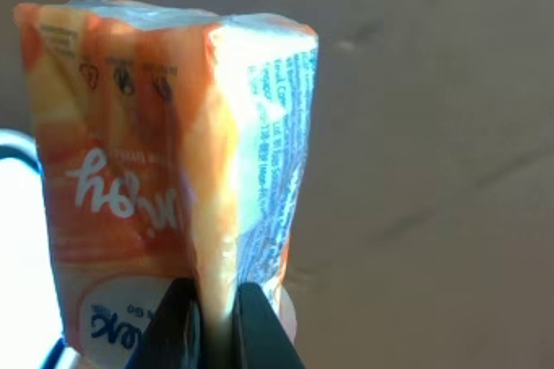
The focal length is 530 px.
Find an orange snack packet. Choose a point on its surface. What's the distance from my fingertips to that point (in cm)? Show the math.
Where the fingertips would meet: at (221, 308), depth ~ 9.5 cm
Orange snack packet: at (171, 90), depth ~ 8.0 cm
Ahead = object depth - fingertip depth = 8.0 - 9.5 = -1.5 cm
Right of the fingertips ~ -0.8 cm
Down from the fingertips ~ -3.9 cm
Distance = sqrt(ahead**2 + right**2 + down**2) = sqrt((-1.5)**2 + (-0.8)**2 + (-3.9)**2) = 4.3 cm
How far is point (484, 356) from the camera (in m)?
0.296
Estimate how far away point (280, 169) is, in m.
0.095
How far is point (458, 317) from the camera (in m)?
0.289
